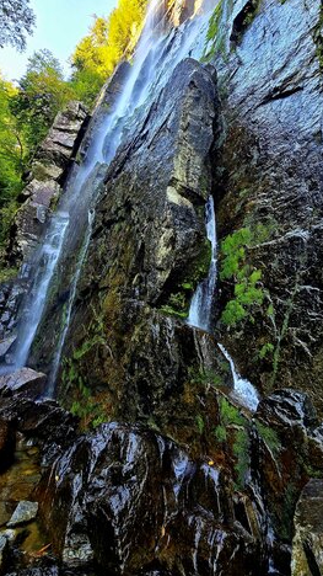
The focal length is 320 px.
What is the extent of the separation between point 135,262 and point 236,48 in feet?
19.6

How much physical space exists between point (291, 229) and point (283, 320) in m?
1.31

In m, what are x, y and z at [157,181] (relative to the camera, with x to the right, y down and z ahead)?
(-0.07, -2.13, 6.24)

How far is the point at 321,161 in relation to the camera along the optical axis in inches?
171

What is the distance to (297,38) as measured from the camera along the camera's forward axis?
536 centimetres

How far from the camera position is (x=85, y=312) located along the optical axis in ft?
25.1

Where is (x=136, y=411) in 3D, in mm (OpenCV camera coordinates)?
(-375, 1867, 5122)

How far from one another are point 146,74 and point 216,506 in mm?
19268

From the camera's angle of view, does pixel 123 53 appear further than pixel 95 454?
Yes

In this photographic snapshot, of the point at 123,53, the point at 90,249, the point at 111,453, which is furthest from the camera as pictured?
the point at 123,53

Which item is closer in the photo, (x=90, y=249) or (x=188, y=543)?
(x=188, y=543)

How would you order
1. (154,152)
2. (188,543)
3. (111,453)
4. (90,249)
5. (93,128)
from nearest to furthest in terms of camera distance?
1. (188,543)
2. (111,453)
3. (154,152)
4. (90,249)
5. (93,128)

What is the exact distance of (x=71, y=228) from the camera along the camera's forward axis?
1199 cm

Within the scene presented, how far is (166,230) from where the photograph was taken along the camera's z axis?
18.1 feet

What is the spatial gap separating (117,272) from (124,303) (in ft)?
3.24

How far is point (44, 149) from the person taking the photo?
55.6 ft

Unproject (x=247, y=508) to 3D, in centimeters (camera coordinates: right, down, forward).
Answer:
(86, 217, 340)

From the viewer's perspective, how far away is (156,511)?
3364mm

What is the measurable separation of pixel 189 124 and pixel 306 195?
3145 mm

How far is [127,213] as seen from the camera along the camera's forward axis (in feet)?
23.9

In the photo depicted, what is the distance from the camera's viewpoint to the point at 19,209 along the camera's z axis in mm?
14686

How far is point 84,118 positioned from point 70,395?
677 inches
